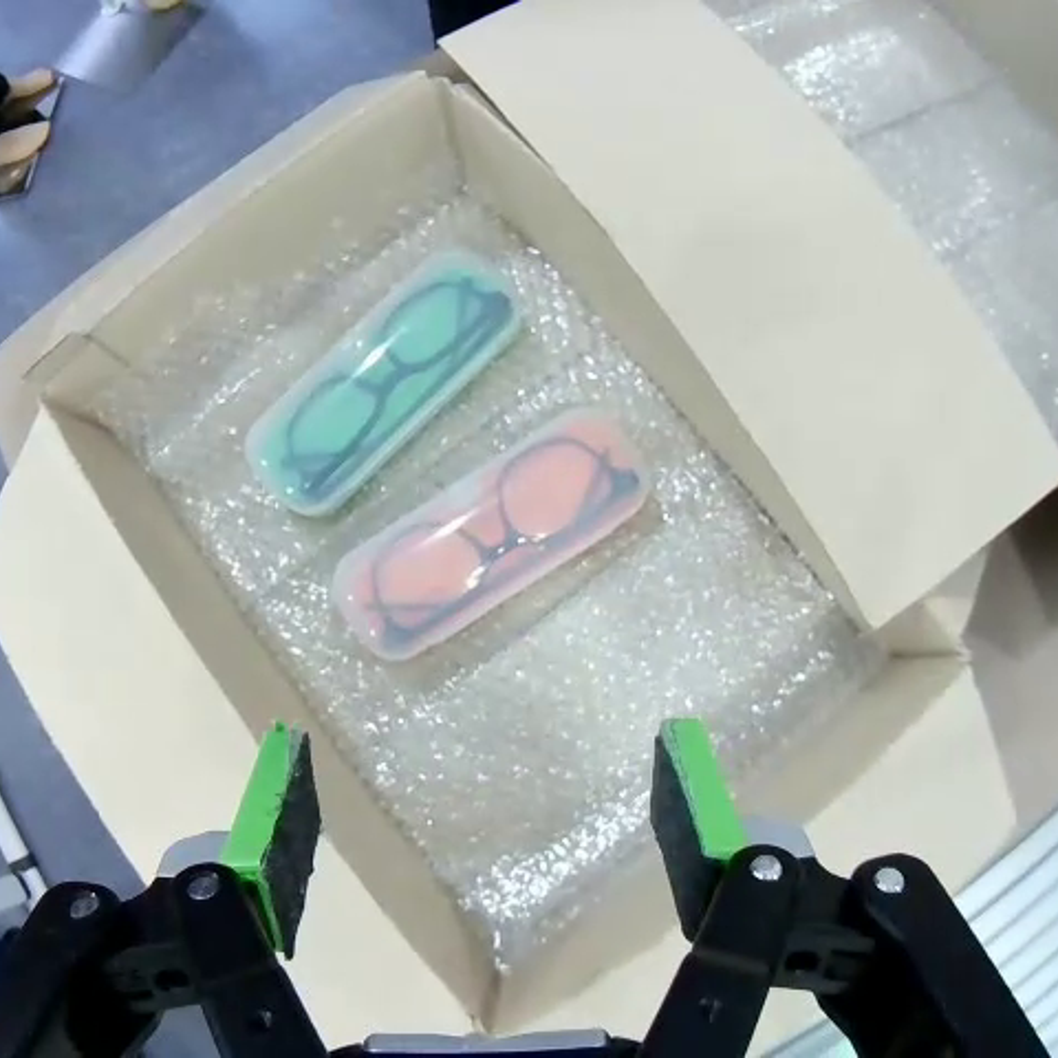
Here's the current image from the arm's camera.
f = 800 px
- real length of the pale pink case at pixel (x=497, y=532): 7 inches
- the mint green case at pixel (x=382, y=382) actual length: 7 inches
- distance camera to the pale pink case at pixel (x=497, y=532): 16 inches
